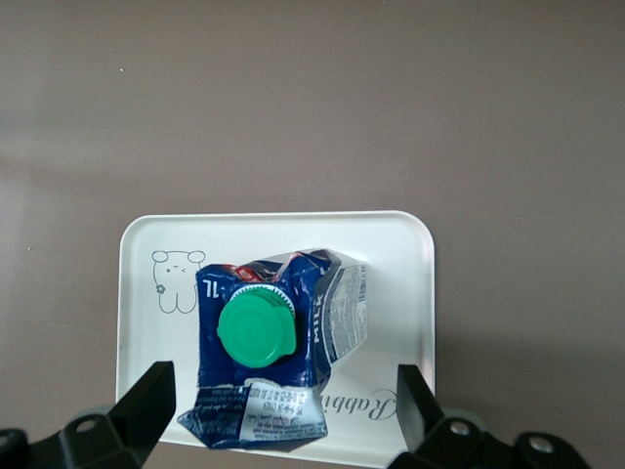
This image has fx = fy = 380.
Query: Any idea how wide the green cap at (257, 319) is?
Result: 3.3 centimeters
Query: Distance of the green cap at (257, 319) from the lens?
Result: 15.3 centimeters
